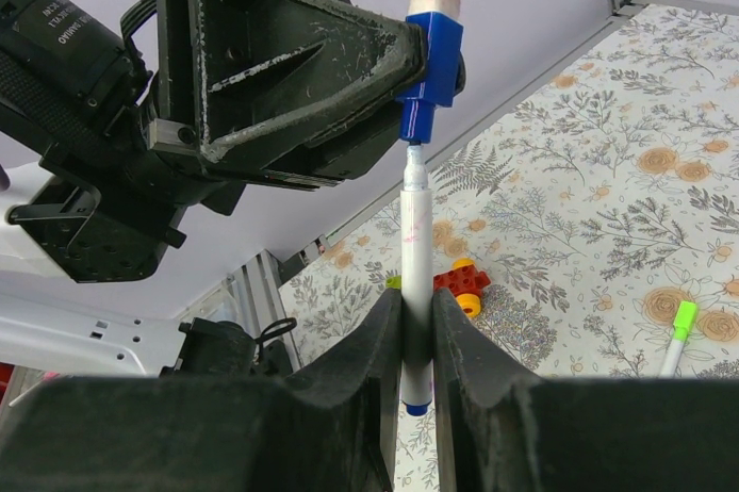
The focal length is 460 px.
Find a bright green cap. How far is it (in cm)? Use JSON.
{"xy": [686, 313], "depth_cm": 36.9}
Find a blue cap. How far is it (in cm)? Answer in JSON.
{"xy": [416, 411], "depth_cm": 13.8}
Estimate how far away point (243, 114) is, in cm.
16.0
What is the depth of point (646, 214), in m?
0.460
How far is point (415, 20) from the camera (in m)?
0.123
